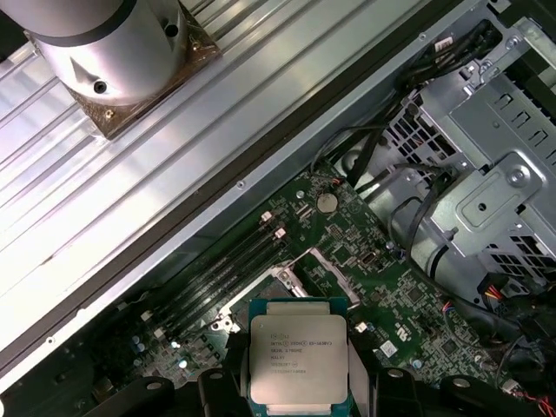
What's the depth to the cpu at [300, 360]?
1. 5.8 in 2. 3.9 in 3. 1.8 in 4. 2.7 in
1. 5.8 in
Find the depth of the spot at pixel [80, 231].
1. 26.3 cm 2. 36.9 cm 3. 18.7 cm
2. 36.9 cm
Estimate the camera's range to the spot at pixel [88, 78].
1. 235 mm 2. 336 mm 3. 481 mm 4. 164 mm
2. 336 mm
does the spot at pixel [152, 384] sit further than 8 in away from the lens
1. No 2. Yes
1. No
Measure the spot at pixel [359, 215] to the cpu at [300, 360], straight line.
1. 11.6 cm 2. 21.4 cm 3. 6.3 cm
2. 21.4 cm
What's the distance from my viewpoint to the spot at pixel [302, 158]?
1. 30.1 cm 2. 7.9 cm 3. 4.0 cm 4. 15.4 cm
1. 30.1 cm
